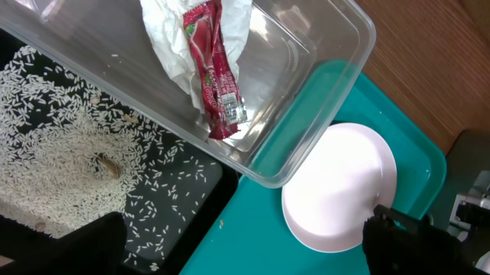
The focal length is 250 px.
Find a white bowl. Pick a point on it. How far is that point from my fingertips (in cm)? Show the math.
Where the fingertips would meet: pixel (243, 225), depth ~ 9.5 cm
White bowl: pixel (342, 182), depth ~ 36.5 cm
Forward = object depth - fingertip depth = 36.5 - 9.5 = 27.0 cm
Right of the fingertips ~ 14.2 cm
Down from the fingertips ~ 3.2 cm
Straight-line distance = sqrt(forward**2 + right**2 + down**2) = sqrt(27.0**2 + 14.2**2 + 3.2**2) = 30.7 cm
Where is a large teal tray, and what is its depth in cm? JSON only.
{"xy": [254, 247], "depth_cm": 34.0}
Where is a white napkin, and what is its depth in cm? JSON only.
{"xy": [164, 11], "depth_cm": 23.8}
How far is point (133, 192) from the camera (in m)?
0.286
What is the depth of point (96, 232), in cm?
7.7
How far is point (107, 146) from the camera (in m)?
0.272
